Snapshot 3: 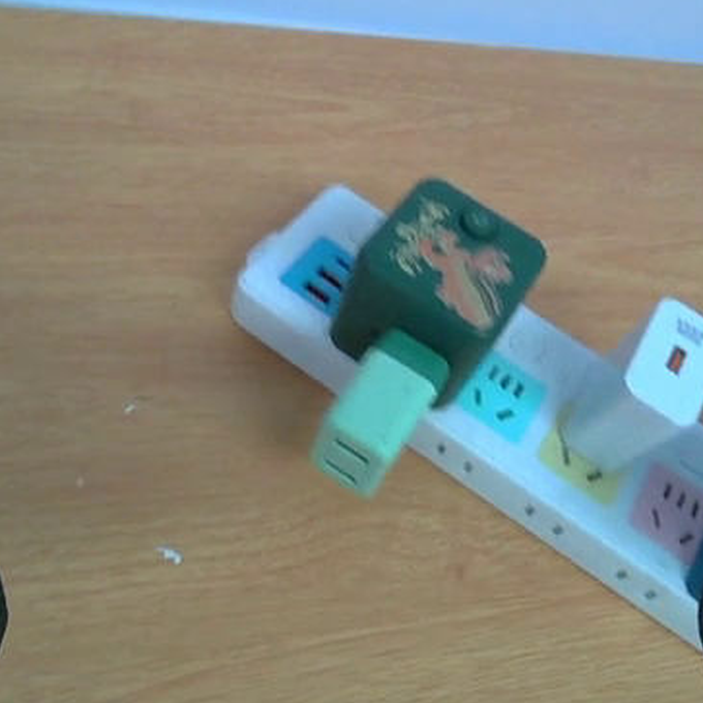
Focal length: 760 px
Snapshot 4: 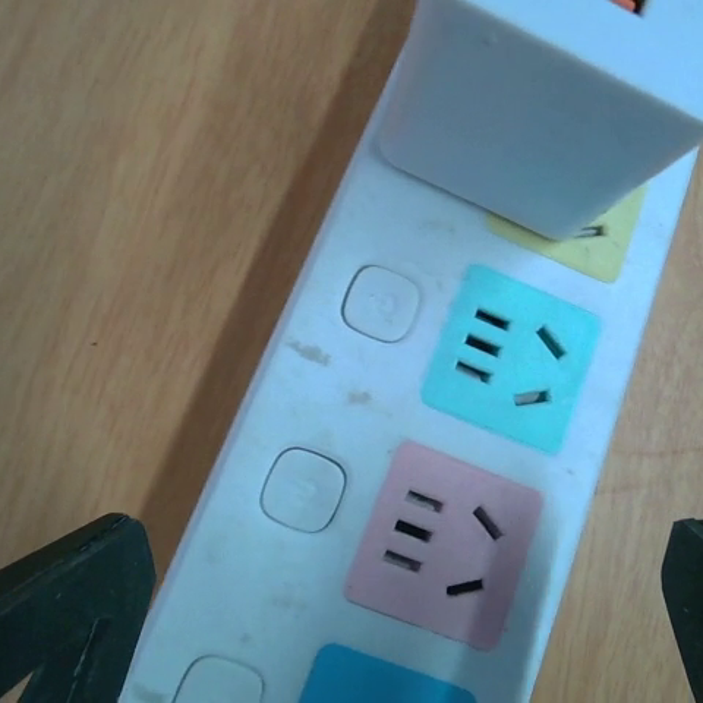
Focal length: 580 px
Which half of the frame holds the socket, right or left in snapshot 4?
right
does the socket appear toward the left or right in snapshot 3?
right
